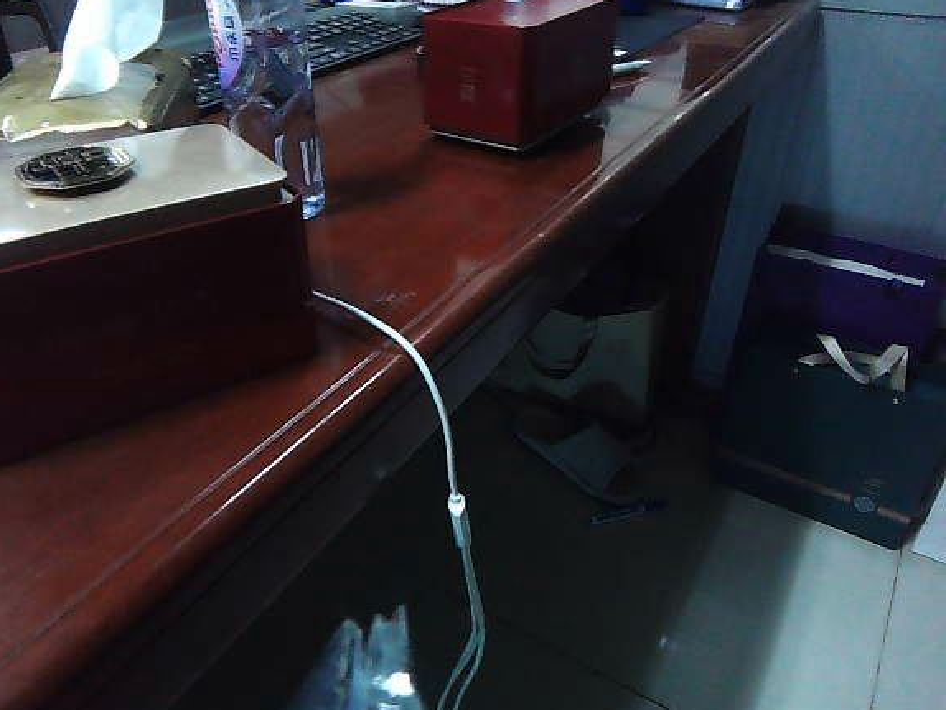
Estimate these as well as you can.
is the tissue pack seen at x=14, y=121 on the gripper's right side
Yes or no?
no
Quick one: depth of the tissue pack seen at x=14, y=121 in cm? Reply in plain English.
The picture puts the tissue pack seen at x=14, y=121 at a depth of 38.0 cm.
